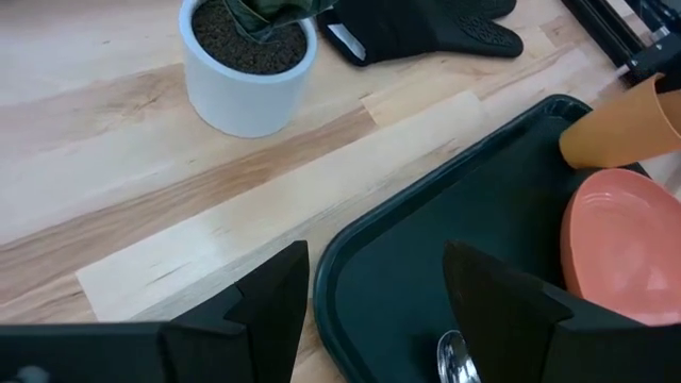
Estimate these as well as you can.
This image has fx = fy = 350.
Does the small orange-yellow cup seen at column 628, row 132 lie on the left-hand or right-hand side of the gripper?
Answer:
right
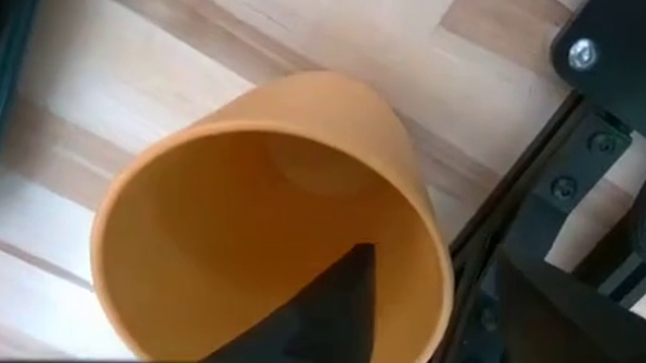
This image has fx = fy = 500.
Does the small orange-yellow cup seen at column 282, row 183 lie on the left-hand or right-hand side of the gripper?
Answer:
left
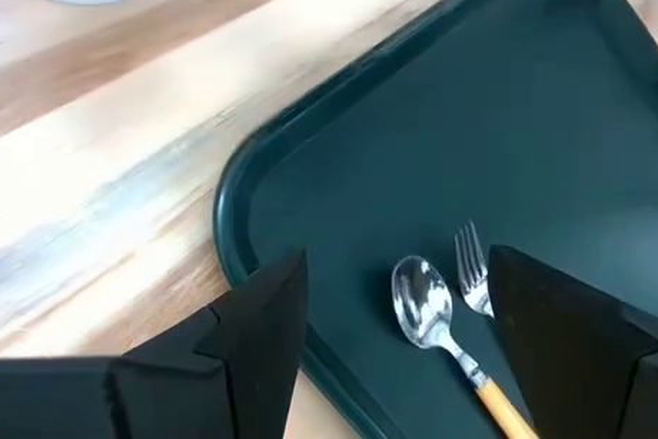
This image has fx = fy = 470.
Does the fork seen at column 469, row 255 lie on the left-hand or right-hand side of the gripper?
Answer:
right
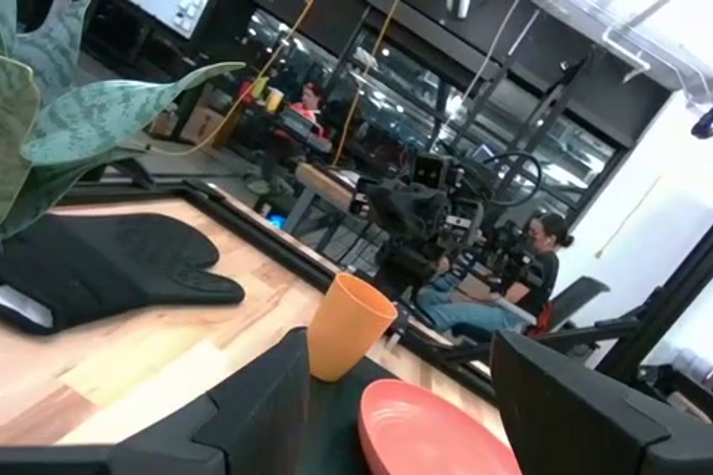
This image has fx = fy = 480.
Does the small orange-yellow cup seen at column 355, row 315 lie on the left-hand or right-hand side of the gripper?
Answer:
left
